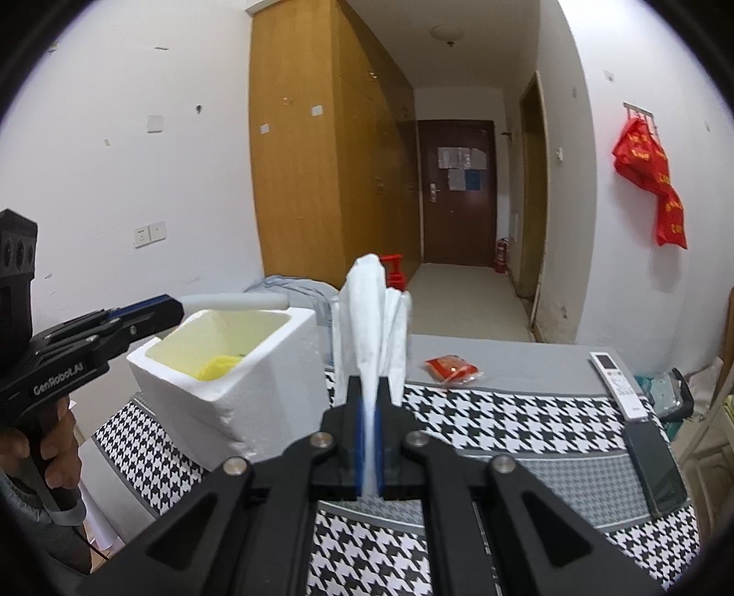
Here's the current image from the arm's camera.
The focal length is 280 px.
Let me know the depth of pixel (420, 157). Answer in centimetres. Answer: 336.2 centimetres.
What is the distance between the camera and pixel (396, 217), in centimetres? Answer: 247.7 centimetres.
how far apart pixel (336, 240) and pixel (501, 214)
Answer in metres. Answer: 2.811 metres.
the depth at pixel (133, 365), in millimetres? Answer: 228 millimetres.
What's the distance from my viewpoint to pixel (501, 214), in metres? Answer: 3.296 metres.
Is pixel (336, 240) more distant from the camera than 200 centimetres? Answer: No.
